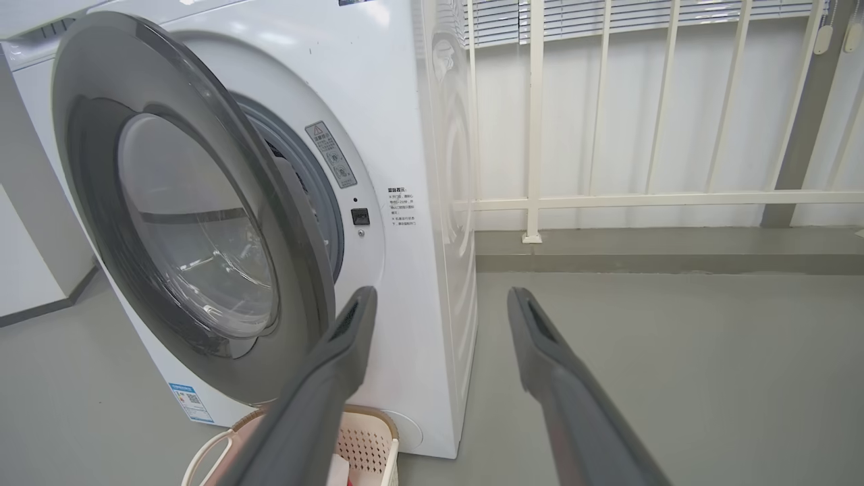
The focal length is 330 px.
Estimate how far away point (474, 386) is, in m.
0.713
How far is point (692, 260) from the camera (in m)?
1.067
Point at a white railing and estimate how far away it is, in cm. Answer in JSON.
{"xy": [769, 196], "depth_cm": 107.1}
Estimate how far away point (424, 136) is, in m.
0.361
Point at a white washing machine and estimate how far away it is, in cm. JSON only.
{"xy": [307, 93], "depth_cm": 37.4}
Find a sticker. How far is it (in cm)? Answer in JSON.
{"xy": [319, 133], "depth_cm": 39.5}
